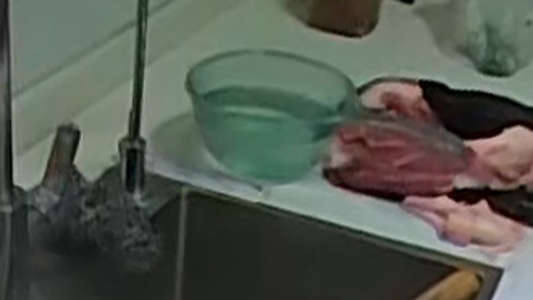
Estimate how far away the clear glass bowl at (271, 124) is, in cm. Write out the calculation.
Endpoints: (192, 110), (358, 110)
True span: about 17.8 cm
Apparent span = 358 - 192 = 166 px
Focal length: about 1130 px
Depth = focal length * true span / apparent span = 1130 * 17.8 / 166 = 121.2 cm
